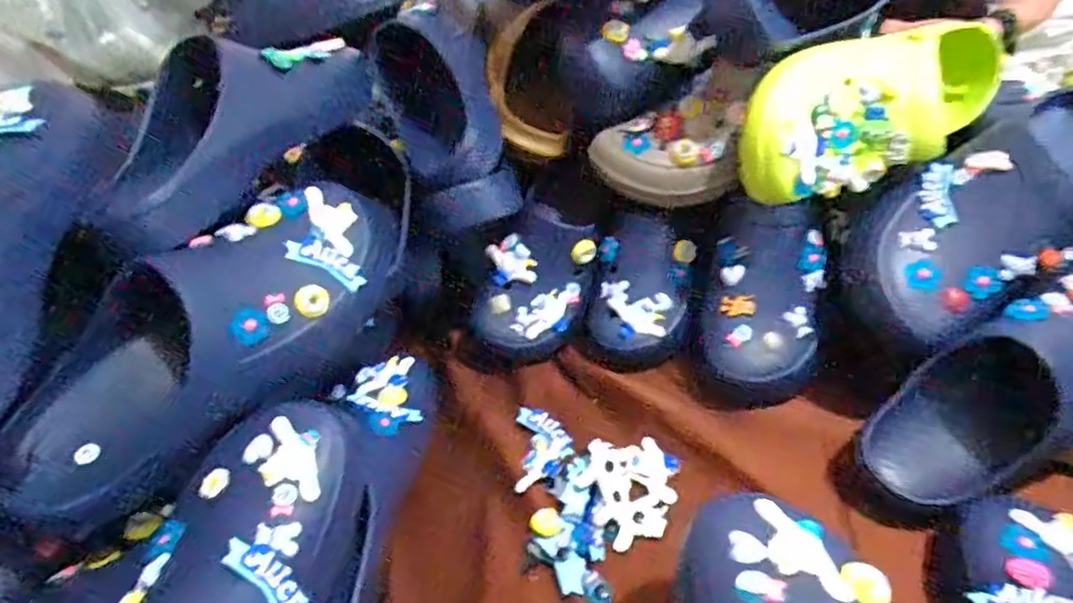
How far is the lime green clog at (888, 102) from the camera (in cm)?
56.4
